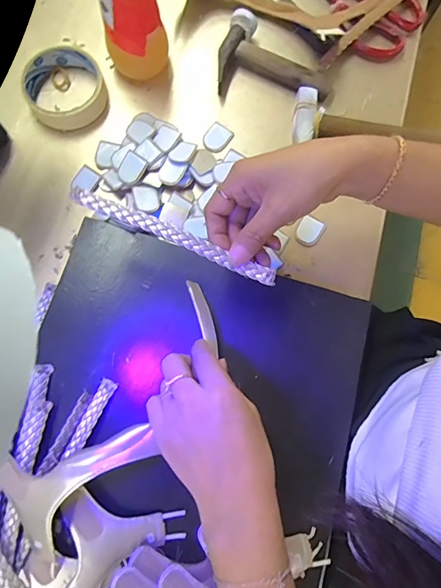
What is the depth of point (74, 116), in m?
0.41
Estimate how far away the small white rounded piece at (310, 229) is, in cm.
41.9
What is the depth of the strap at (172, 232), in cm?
30.9
